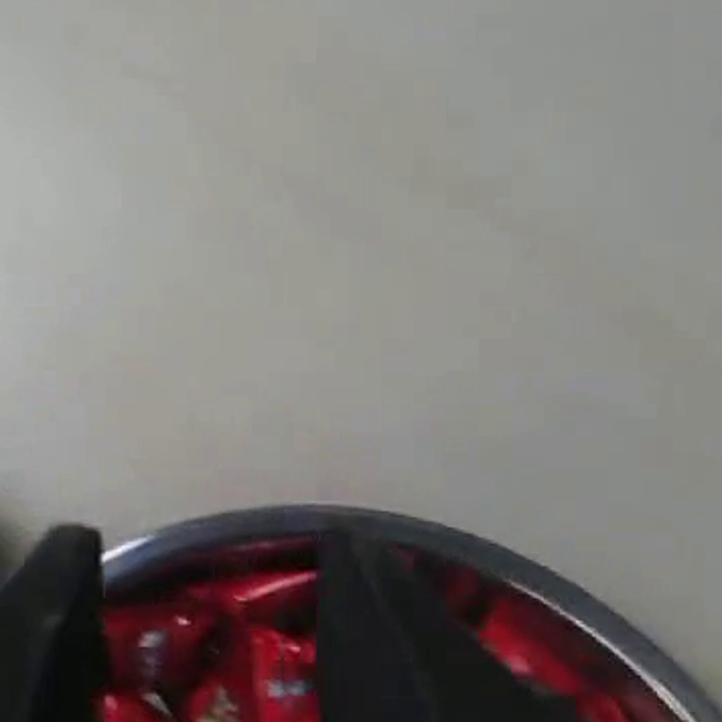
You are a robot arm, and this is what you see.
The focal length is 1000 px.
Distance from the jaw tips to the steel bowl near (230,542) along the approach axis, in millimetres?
About 115 millimetres
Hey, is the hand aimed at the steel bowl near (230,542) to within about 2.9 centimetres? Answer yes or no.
No
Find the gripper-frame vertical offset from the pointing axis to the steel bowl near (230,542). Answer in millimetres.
Down by 66 millimetres
